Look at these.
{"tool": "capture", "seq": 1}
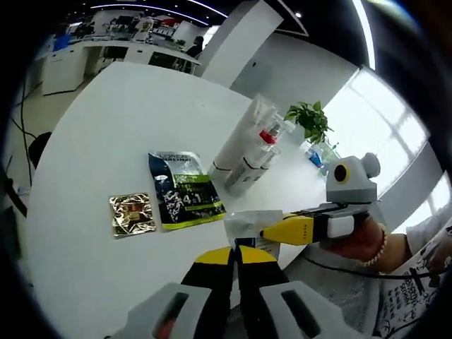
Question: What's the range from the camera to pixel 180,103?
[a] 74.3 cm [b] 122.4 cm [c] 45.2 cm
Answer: c

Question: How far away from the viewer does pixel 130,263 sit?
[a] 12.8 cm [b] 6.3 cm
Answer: a

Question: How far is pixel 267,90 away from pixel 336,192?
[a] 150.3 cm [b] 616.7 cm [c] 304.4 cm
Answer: c

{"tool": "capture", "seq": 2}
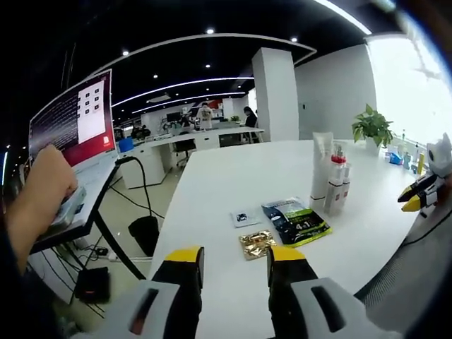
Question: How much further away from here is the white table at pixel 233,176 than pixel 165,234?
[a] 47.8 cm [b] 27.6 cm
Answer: b

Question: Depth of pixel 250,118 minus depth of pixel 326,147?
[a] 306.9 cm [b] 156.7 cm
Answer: a

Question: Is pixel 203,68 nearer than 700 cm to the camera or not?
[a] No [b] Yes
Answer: b

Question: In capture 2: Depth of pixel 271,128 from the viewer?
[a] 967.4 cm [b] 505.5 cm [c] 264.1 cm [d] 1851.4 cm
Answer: c

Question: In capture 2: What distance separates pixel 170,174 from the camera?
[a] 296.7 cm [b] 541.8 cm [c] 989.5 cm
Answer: a

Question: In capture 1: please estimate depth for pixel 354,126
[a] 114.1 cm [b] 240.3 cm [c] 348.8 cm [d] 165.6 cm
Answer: d

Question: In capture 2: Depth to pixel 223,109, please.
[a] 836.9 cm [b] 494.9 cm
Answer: b

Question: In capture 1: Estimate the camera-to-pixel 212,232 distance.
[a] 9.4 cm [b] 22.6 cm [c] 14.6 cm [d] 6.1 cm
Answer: b

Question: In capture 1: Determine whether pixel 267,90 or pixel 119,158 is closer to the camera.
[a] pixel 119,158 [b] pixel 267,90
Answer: a

